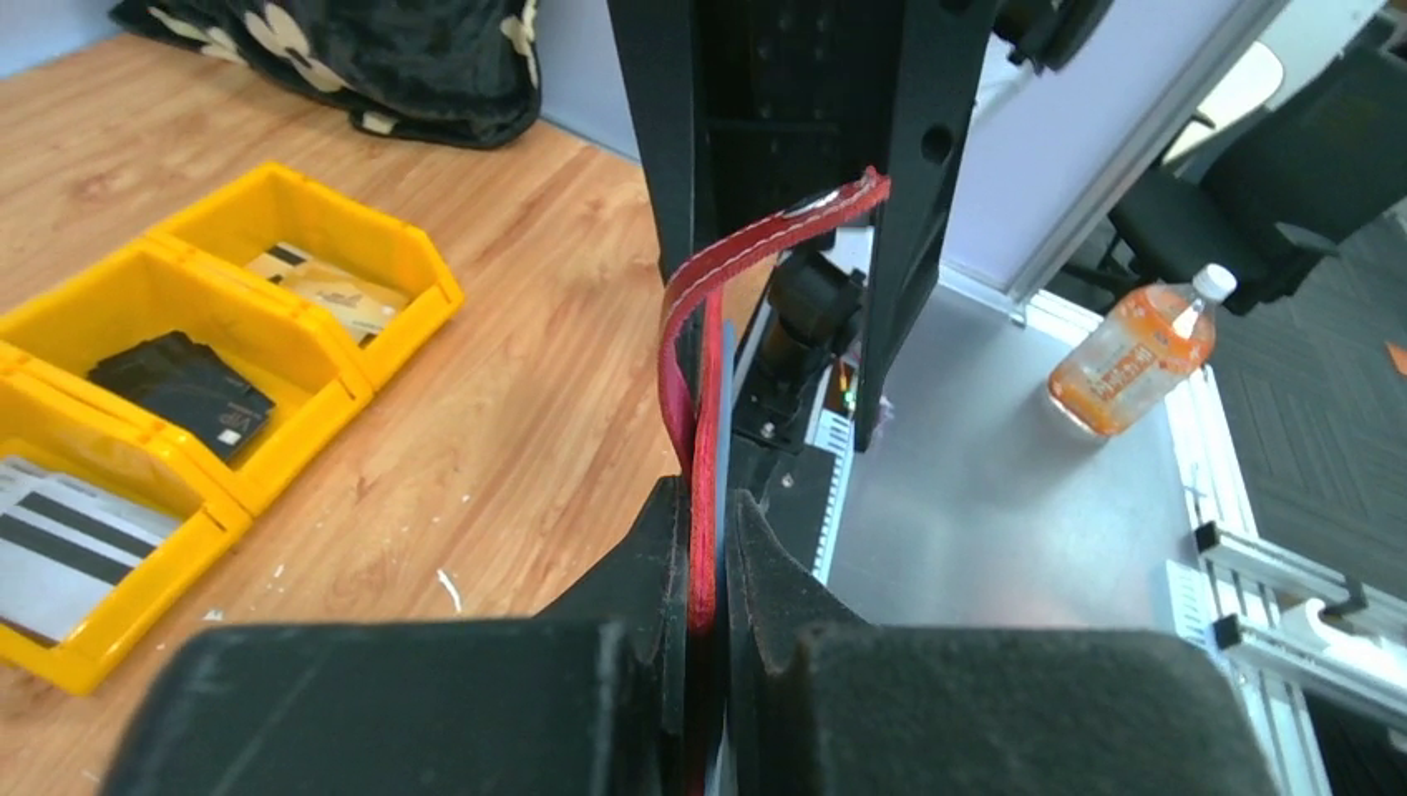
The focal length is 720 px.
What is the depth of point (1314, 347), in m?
2.944
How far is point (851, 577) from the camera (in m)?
0.582
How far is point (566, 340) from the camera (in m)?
0.646
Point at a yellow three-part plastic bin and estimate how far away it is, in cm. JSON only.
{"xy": [173, 286], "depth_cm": 49.7}
